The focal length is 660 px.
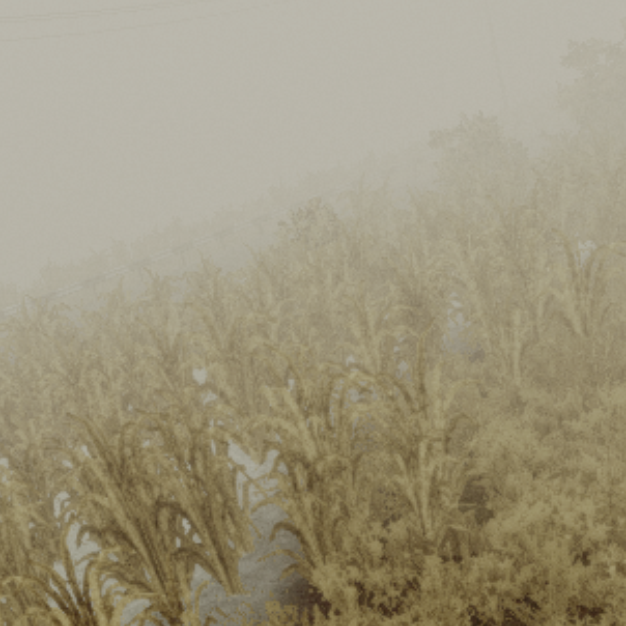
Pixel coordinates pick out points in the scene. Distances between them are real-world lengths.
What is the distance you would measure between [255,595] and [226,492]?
951 millimetres

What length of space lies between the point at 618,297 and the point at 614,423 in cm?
289

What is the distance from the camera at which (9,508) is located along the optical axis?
209 inches

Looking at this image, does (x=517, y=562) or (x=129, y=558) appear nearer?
(x=517, y=562)

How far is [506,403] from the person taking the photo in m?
7.15

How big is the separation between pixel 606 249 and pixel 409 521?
369 centimetres

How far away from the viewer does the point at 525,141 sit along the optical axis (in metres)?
34.7

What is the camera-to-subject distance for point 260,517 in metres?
6.64

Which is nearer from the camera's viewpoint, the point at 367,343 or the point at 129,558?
the point at 129,558

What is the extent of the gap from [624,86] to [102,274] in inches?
671

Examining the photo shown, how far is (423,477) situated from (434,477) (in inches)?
17.7

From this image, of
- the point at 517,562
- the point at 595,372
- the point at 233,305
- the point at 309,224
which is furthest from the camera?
the point at 309,224

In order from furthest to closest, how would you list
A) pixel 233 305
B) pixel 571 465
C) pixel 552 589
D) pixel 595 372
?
pixel 233 305
pixel 595 372
pixel 571 465
pixel 552 589

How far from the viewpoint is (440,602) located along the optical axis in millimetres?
4215

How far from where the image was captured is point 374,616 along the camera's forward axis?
4.33 meters

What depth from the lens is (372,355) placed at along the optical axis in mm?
7575

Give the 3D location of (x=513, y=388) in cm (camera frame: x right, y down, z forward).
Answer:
(201, 86, 751)

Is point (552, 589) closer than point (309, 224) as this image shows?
Yes

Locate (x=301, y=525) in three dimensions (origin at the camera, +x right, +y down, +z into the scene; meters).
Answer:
(-0.10, 1.59, 4.83)

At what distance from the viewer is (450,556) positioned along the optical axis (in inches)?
195

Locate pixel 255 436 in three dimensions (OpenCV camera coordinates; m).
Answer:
(-0.70, 1.49, 7.79)

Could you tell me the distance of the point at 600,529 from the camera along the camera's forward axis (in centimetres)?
461
